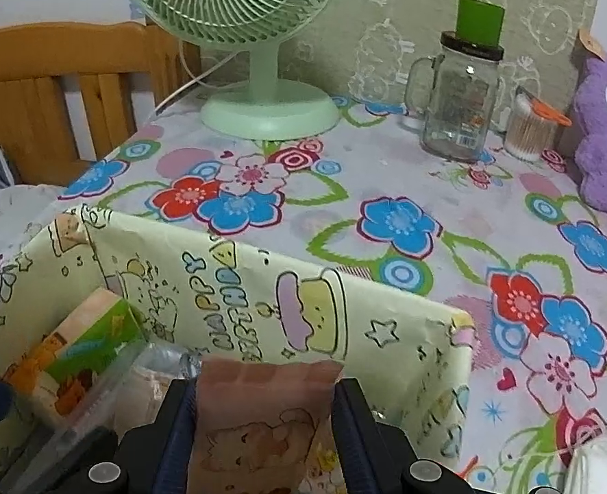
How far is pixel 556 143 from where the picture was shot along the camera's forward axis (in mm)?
535

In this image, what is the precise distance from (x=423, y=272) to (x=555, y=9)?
1.438 ft

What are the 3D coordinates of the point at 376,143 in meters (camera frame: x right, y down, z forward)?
(0.086, -0.120, 0.477)

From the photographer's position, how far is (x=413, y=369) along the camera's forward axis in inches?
6.73

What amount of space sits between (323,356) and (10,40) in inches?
32.64

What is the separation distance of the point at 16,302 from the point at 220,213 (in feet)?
0.699

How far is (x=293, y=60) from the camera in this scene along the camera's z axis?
0.581m

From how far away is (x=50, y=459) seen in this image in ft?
0.471

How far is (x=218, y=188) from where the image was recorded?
38.5 centimetres

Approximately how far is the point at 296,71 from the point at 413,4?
0.201 metres

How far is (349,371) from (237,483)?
7.5cm

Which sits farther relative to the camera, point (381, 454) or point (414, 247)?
point (414, 247)

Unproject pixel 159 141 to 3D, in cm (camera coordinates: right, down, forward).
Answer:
(-16.3, -12.4, 45.7)

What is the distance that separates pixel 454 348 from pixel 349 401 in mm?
60

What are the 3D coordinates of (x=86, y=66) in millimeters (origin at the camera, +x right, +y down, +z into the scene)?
(-361, -320, 610)

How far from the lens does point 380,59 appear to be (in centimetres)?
55.0

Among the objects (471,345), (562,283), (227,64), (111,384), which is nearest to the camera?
(471,345)

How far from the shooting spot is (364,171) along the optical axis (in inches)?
16.70

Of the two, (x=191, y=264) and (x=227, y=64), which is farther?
(x=227, y=64)

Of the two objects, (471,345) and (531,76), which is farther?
(531,76)

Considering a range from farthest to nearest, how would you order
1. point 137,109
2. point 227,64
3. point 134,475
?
point 137,109 > point 227,64 > point 134,475

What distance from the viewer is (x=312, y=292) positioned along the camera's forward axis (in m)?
0.169

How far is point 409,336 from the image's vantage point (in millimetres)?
163
